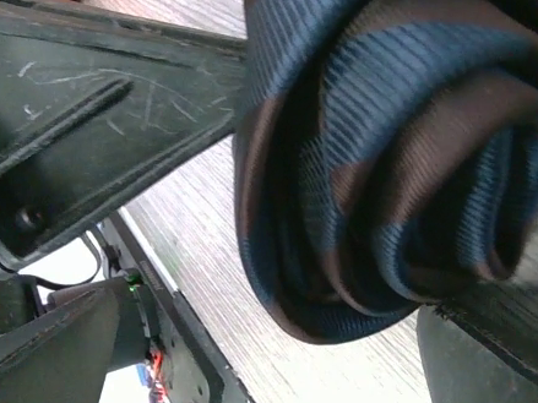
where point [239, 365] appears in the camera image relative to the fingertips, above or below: below
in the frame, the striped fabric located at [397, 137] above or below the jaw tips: above
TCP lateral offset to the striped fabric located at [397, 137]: right by 23 millimeters
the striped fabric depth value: 86 millimeters
